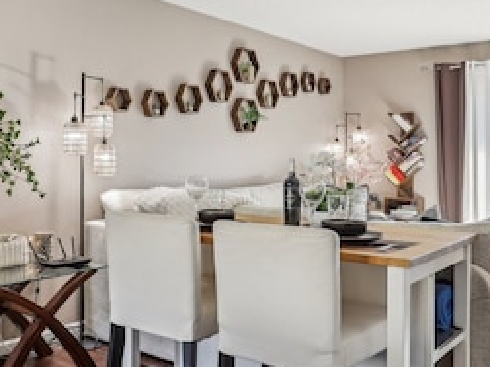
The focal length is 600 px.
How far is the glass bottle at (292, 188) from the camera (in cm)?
236.3
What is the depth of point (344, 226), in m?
2.24
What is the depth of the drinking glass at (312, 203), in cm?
252.3
